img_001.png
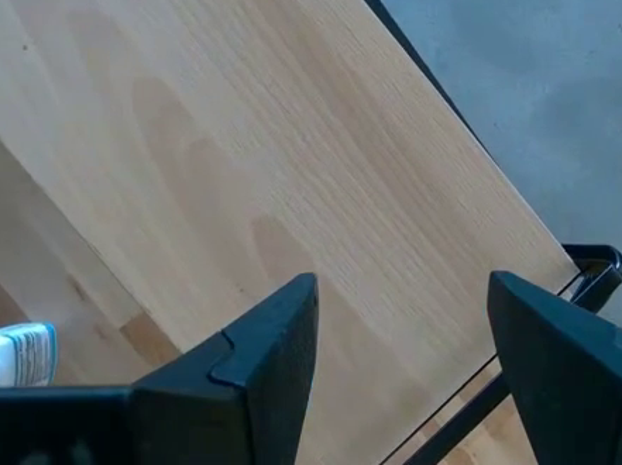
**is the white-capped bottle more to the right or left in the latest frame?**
Left.

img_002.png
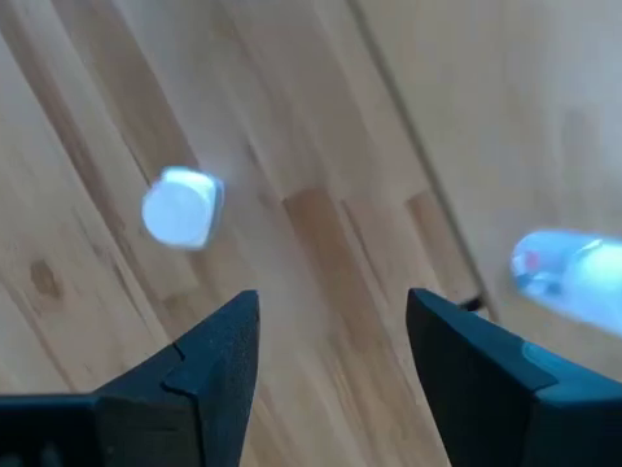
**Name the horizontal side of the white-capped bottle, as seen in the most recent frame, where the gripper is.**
Left.

